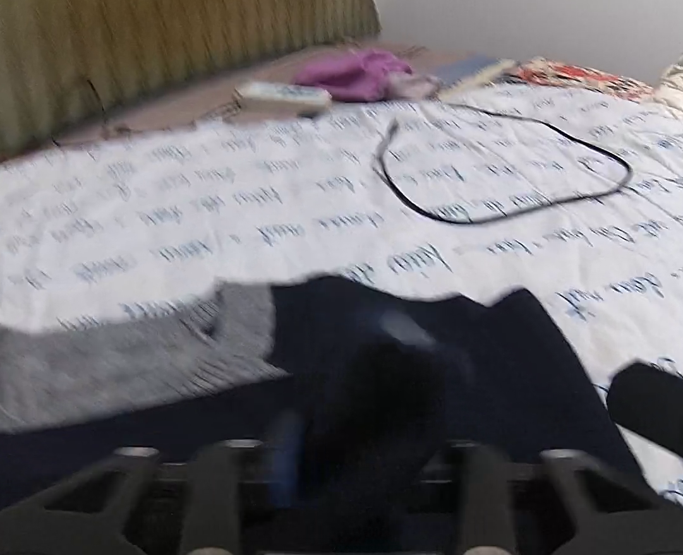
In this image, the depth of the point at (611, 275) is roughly 0.28 meters.
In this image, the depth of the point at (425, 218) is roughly 0.35 meters.
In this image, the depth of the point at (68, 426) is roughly 0.18 meters.
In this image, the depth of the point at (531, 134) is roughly 0.52 meters.
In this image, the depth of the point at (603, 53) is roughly 1.51 meters.
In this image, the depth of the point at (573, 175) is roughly 0.42 meters.
